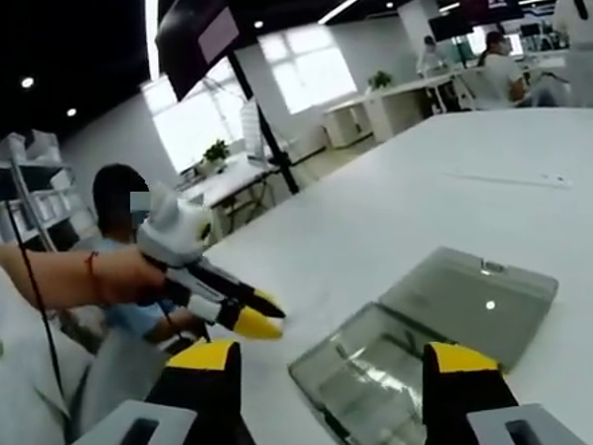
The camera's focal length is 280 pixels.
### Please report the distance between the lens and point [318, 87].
503.4 centimeters

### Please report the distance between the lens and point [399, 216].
50.6 centimeters

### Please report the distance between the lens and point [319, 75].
500.7 centimeters

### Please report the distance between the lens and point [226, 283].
34.0 centimeters

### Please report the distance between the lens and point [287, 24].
463.6 centimeters

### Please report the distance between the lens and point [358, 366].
26.6 centimeters

